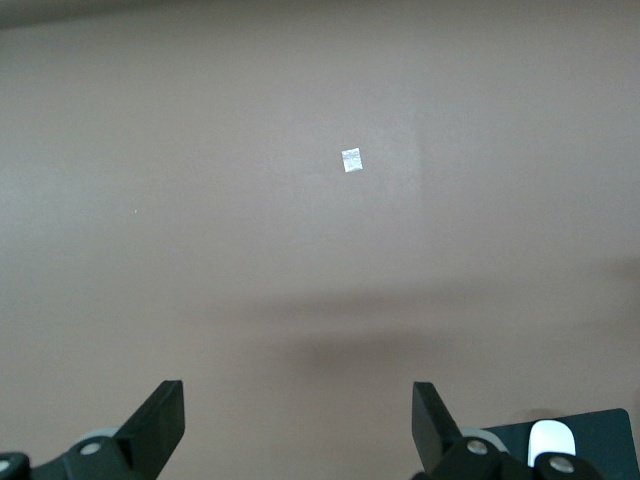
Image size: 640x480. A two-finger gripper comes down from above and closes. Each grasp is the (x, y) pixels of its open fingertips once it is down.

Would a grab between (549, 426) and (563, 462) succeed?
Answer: No

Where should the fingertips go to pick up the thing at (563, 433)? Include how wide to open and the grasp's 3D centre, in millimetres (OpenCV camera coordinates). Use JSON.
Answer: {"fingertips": [[541, 402], [555, 457]], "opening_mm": 81, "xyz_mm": [313, 258, 534]}

